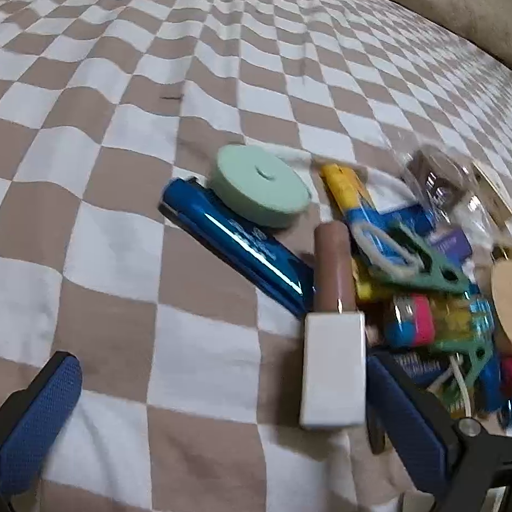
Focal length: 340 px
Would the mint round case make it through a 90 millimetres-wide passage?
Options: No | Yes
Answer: Yes
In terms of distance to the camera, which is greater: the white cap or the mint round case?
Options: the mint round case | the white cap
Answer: the mint round case
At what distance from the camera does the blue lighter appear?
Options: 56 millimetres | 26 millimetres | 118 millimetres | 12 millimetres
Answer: 118 millimetres
